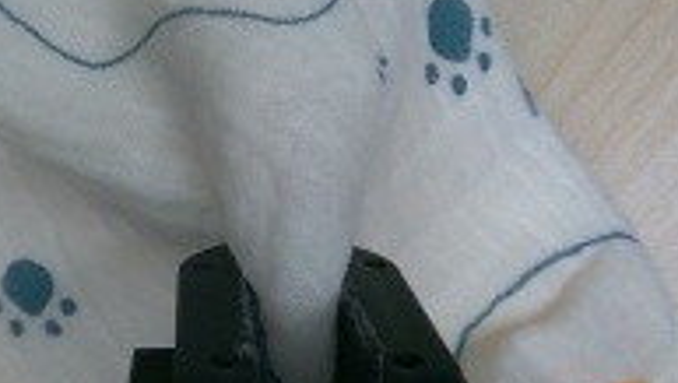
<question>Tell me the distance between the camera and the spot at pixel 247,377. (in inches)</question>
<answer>approx. 3.0 inches</answer>
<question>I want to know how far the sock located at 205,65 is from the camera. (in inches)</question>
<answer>approx. 3.8 inches</answer>
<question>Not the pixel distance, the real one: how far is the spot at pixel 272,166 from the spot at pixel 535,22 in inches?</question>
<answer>approx. 3.4 inches</answer>
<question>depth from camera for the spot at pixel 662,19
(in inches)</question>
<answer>approx. 6.5 inches</answer>
